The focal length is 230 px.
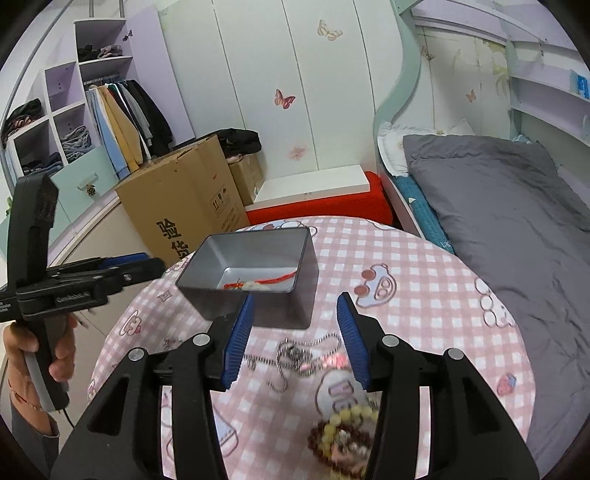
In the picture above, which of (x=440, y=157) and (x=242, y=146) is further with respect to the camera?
(x=242, y=146)

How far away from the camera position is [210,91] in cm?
111.3

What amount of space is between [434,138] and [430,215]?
20.42 inches

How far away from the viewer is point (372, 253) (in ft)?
0.958

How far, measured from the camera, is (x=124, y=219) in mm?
852

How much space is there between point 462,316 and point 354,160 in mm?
1314

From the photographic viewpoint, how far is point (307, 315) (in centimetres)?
22.3

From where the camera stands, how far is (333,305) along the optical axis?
244mm

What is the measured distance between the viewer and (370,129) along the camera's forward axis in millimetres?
1202

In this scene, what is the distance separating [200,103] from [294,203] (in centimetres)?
89.0

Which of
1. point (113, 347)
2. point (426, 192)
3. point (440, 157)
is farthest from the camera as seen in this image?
point (440, 157)

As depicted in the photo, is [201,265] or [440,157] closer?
[201,265]

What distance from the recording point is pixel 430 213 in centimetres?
74.8

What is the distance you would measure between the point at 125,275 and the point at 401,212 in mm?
1059

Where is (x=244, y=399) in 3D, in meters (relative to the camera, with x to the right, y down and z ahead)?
(-0.048, 0.152, 0.175)

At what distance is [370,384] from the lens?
0.062 m

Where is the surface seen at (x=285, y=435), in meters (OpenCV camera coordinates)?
(-0.007, 0.166, 0.141)
